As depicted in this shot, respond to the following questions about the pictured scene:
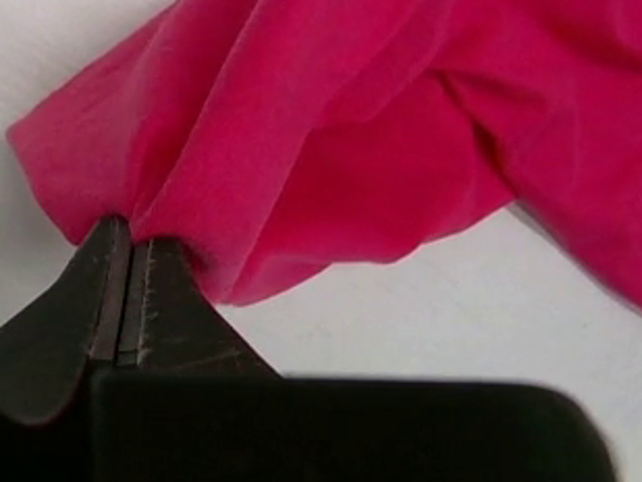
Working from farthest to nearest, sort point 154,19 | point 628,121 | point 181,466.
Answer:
point 628,121 > point 154,19 > point 181,466

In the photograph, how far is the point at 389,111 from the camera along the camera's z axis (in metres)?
0.267

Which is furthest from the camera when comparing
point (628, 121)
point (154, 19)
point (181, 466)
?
point (628, 121)

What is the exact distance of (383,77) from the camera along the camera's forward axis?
10.08 inches

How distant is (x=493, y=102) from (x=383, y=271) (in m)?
0.067

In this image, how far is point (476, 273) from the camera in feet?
0.993

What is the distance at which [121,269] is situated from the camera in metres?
0.116

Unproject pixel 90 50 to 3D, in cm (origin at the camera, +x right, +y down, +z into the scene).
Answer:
(-7.2, -6.0, 24.6)

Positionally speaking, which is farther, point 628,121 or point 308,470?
point 628,121

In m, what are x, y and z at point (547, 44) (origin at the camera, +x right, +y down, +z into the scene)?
(0.073, -0.065, 0.280)

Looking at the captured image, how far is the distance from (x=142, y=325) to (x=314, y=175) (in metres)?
0.166

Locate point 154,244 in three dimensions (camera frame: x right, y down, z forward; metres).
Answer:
(-0.026, 0.001, 0.128)

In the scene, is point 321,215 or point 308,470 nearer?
point 308,470

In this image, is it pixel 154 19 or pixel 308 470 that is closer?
pixel 308 470

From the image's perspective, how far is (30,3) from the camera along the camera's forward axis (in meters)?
0.238

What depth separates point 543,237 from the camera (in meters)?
0.307

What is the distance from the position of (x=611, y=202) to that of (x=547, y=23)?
64 mm

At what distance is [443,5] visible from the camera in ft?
0.824

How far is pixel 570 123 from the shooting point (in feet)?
0.930

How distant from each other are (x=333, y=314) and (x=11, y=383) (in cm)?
21.9

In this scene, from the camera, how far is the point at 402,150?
271mm

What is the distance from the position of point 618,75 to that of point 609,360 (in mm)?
105
